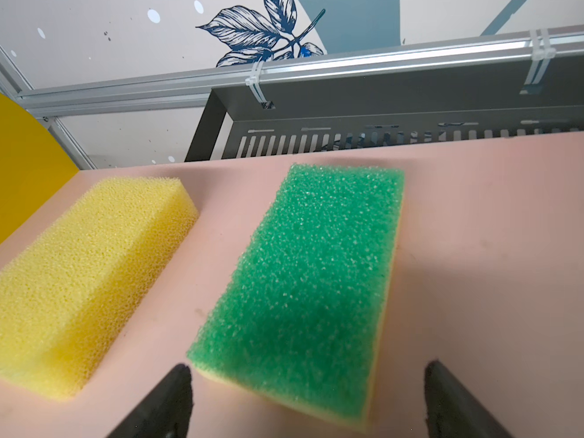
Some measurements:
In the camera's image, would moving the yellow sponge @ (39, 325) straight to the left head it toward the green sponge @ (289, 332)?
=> No.
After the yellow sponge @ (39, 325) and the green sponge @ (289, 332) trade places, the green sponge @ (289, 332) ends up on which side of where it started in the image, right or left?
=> Left.
